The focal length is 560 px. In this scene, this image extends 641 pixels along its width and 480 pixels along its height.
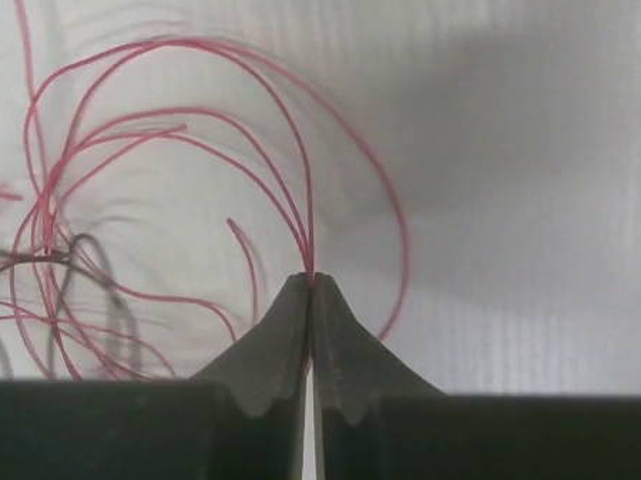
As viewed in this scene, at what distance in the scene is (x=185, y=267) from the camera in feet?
0.631

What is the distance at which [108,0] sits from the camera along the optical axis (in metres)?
0.161

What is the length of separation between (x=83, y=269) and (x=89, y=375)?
53mm

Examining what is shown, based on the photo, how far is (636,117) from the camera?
12.5 centimetres

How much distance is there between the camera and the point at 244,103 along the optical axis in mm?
159

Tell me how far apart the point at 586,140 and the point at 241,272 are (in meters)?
0.110

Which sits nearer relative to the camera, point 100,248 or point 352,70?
point 352,70

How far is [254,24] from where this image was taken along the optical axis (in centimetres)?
14.8

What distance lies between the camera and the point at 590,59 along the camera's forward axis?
0.406 ft

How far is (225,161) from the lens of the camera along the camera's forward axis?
0.170 m

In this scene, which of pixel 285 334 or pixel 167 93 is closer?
pixel 285 334

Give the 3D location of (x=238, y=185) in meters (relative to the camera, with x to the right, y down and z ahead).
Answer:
(-0.025, -0.017, 0.171)

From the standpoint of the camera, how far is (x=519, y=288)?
6.07 inches

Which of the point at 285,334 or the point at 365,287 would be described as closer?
the point at 285,334

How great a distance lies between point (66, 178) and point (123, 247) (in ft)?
0.103

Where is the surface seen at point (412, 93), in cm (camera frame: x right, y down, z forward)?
(2.4, -3.8, 14.1)

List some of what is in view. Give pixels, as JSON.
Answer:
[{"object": "pink cable", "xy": [282, 138]}]
